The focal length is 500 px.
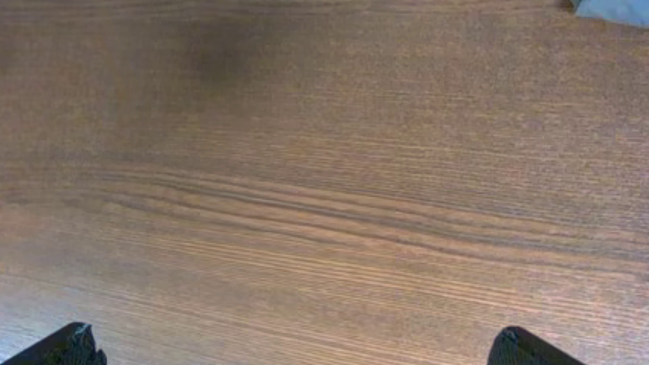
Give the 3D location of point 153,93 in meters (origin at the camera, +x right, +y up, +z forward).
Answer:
(-0.143, 0.074, 0.404)

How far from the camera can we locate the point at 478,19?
1.145 ft

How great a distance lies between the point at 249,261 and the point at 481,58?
0.710 ft

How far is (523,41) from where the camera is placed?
339 mm

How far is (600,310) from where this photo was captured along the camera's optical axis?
303 millimetres

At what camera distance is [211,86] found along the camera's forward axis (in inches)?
15.45

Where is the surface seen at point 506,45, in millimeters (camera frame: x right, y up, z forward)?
(123, 94, 342)

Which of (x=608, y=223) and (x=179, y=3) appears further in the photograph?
(x=179, y=3)

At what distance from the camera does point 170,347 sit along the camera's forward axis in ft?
1.195

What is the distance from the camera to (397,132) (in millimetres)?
350

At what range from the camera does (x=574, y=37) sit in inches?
13.06

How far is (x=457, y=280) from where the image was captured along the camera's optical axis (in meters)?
0.325

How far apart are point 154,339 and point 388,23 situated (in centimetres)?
29.3

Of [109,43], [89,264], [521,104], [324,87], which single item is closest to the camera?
[521,104]

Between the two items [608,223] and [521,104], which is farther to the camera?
[521,104]

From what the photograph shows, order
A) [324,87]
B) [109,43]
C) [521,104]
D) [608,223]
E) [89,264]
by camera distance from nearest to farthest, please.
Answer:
[608,223] < [521,104] < [324,87] < [89,264] < [109,43]

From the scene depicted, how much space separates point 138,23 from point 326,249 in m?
0.258

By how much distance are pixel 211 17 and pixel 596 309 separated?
346 mm

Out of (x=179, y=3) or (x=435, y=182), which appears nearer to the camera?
(x=435, y=182)

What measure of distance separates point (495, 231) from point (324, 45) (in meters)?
0.181

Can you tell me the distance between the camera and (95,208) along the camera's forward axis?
400mm

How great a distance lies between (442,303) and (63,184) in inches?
12.65

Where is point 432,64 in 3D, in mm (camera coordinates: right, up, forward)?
(76, 83, 352)
